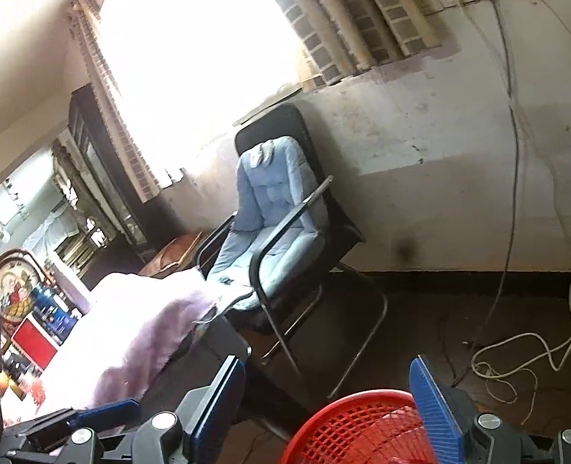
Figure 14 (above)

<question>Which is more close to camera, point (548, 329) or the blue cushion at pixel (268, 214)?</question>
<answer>Point (548, 329), I think.</answer>
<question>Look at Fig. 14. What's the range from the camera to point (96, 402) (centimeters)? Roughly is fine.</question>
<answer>I'd say 24 centimetres.</answer>
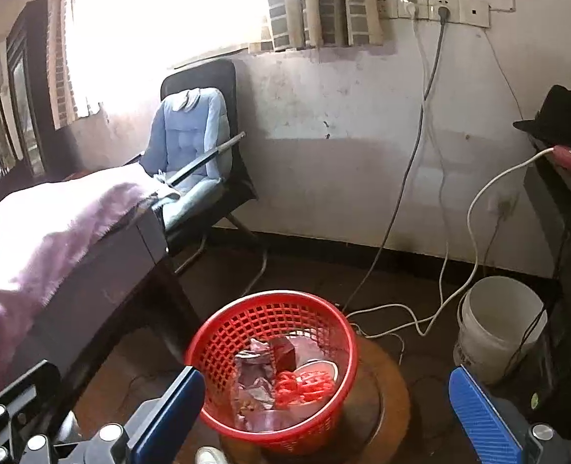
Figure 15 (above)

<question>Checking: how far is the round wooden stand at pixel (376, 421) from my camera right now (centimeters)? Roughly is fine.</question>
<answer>Depth: 38 centimetres.</answer>
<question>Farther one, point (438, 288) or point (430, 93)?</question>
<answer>Point (438, 288) is the farther one.</answer>
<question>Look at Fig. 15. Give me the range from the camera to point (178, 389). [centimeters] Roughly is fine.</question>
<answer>Close to 9 centimetres.</answer>
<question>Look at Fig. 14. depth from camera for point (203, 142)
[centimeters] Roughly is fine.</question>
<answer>Depth: 139 centimetres.</answer>
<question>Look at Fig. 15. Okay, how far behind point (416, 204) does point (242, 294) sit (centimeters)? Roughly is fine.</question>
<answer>26 centimetres more distance.</answer>
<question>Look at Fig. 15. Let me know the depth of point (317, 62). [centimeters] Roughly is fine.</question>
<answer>The depth is 88 centimetres.</answer>
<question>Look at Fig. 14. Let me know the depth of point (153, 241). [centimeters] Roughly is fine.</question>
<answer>205 centimetres or so.</answer>
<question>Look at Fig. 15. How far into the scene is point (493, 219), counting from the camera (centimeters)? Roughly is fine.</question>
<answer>87 centimetres, roughly.</answer>
